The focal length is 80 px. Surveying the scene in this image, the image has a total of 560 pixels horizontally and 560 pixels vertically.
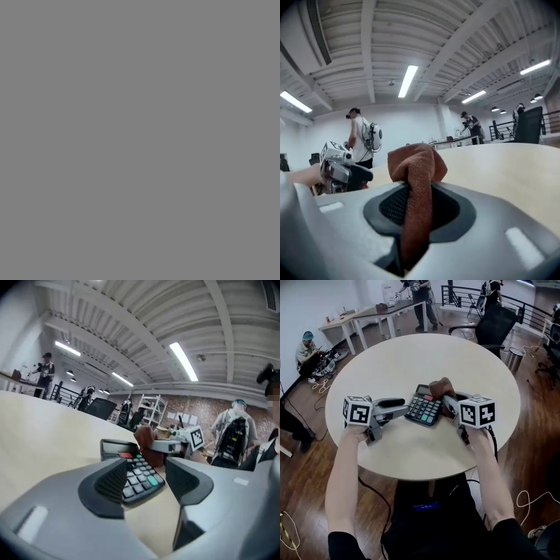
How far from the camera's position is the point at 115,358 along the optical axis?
2.693 m

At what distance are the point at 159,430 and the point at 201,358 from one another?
168.0 cm

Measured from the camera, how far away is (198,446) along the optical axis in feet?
0.681

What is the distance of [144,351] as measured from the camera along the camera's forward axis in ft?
7.555

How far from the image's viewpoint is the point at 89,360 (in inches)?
134.06

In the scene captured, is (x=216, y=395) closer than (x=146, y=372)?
Yes

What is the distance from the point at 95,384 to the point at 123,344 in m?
3.817

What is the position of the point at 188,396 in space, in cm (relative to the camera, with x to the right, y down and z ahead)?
(179.5, -88.8, 270.4)

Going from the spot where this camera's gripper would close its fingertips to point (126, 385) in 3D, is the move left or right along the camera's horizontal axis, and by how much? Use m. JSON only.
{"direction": "left", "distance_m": 0.954}

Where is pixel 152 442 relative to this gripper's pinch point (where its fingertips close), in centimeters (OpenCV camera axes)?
(1.8, 0.8, 9.6)

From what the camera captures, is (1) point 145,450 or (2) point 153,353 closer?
(1) point 145,450

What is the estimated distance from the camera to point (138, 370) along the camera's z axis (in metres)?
3.333

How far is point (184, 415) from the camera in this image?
8.703 feet

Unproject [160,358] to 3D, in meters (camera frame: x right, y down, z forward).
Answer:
(0.595, -1.834, 2.076)

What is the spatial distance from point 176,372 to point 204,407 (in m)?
1.563

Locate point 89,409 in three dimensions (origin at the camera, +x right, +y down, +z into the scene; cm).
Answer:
(-80.9, -16.9, 122.0)

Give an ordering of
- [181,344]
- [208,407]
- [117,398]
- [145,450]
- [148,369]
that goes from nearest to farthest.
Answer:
1. [145,450]
2. [181,344]
3. [208,407]
4. [148,369]
5. [117,398]

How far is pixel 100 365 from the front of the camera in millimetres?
3815

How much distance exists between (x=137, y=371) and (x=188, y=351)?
2268 millimetres

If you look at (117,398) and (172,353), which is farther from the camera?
(117,398)

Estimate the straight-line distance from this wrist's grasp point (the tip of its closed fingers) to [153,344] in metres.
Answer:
2.672

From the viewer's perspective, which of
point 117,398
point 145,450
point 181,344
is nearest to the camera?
point 145,450

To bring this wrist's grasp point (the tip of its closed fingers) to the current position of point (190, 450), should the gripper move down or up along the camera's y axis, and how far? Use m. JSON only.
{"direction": "down", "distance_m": 0.037}

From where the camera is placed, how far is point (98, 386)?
16.983ft

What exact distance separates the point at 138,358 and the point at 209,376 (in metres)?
2.646

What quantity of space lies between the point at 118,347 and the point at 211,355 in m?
3.001

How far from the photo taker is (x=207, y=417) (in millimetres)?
2082
